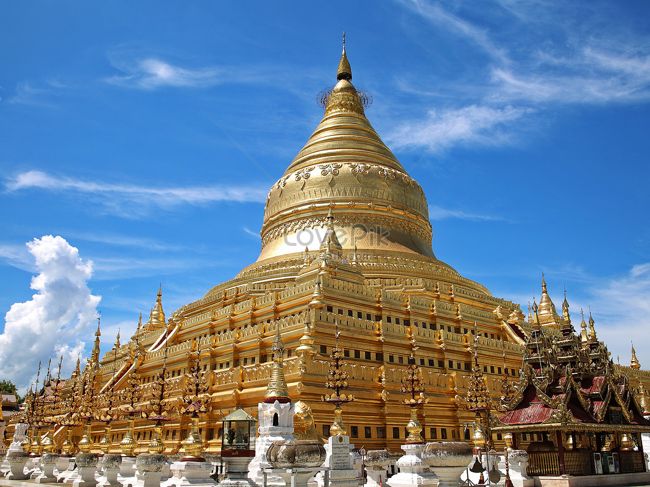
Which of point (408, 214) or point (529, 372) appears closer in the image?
point (529, 372)

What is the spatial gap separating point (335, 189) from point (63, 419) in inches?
926

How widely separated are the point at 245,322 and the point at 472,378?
45.2 feet

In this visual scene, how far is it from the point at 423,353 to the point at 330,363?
7.50 meters

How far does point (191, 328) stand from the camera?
36894mm

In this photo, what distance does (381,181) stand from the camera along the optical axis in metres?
44.7

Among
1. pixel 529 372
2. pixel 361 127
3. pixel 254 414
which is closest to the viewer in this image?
pixel 529 372

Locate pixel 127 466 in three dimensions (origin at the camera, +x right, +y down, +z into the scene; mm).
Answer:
(-7068, 7997, 20832)

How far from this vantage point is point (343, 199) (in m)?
42.9

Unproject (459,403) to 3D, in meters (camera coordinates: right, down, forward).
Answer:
(6.84, 8.11, 29.18)

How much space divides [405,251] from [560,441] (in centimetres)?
2445

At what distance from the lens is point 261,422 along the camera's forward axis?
1850 cm

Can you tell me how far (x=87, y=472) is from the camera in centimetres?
2222

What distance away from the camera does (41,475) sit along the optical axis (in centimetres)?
2590

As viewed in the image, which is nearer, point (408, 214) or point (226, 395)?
point (226, 395)

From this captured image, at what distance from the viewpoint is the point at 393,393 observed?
27661mm

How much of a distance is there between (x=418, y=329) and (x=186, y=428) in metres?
13.1

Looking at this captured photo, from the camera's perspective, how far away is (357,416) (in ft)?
85.9

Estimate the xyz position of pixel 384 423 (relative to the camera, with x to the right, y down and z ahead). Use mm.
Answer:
(2790, 8424, 26889)

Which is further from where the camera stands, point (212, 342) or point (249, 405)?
point (212, 342)

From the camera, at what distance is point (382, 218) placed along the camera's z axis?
1691 inches

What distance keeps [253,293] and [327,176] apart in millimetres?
12569

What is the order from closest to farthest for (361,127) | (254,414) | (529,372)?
(529,372), (254,414), (361,127)
